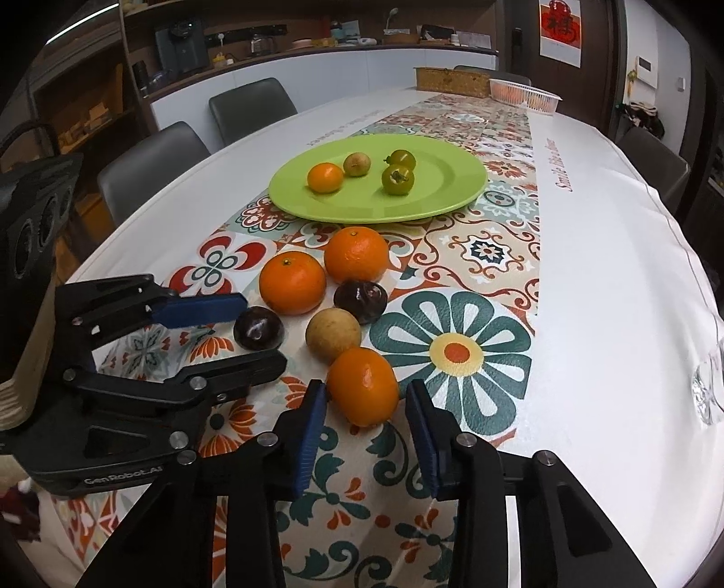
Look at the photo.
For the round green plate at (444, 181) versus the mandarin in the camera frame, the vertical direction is up.
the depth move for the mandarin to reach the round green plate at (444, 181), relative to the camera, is farther
